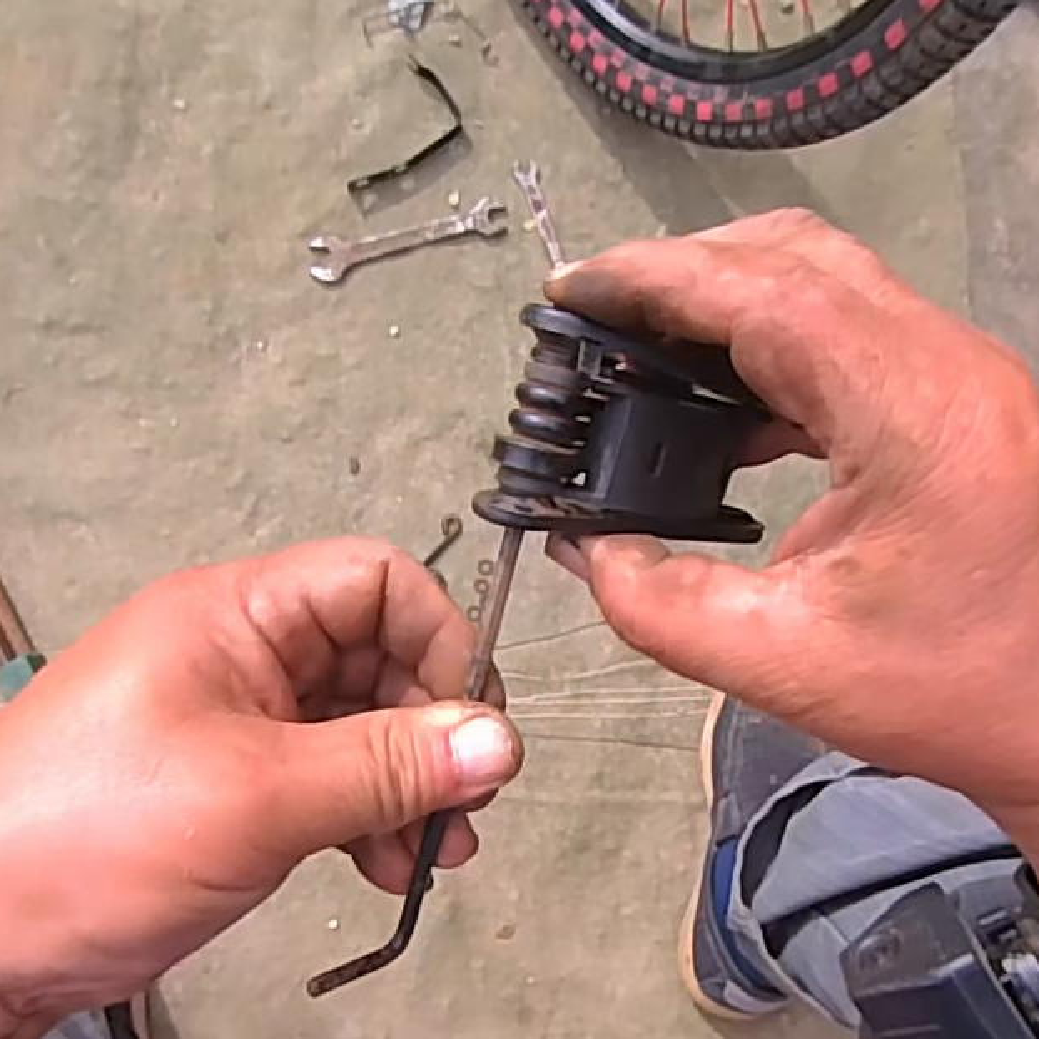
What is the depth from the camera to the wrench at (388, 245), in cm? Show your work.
Edges: (309, 264), (509, 218)
True size across the view ≈ 15.4 cm
Apparent size = √((509 - 309)² + (264 - 218)²) = 205 px
Focal length ≈ 970 px
Depth = focal length × true size / apparent size = 970 × 15.4 / 205 = 72.9 cm
